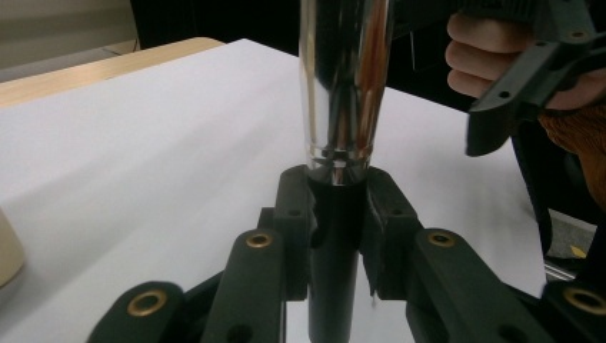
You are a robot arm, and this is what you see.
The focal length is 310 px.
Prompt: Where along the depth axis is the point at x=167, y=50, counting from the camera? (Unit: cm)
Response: 53.1 cm

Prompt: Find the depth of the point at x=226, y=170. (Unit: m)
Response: 0.282 m

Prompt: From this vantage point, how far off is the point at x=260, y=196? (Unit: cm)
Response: 26.5 cm

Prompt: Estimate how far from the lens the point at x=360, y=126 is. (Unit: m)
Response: 0.076 m

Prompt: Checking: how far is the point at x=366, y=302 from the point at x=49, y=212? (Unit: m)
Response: 0.228 m

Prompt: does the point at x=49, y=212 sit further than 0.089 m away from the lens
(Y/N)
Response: Y

